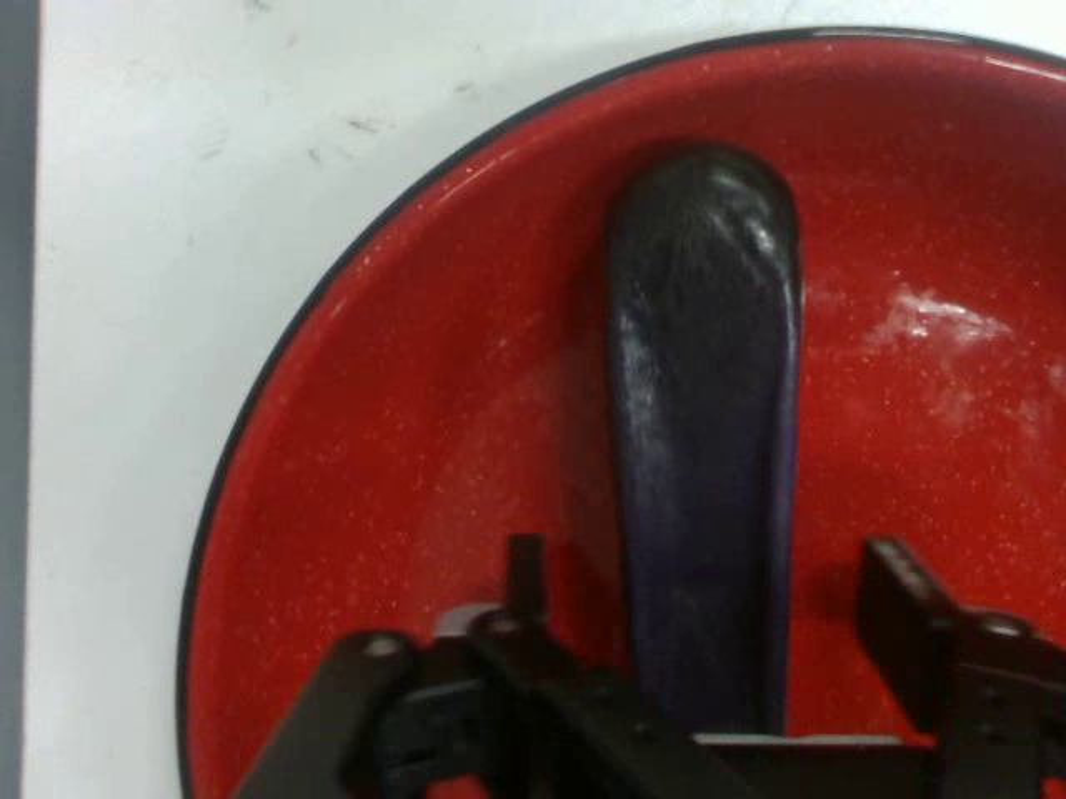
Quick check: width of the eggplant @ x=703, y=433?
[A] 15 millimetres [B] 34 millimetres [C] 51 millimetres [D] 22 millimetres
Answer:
B
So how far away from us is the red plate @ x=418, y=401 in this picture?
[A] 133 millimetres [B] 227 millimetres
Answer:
B
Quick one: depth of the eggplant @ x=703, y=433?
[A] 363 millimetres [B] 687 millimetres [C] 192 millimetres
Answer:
C
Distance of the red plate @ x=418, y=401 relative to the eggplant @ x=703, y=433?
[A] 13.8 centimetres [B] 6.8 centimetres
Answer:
B
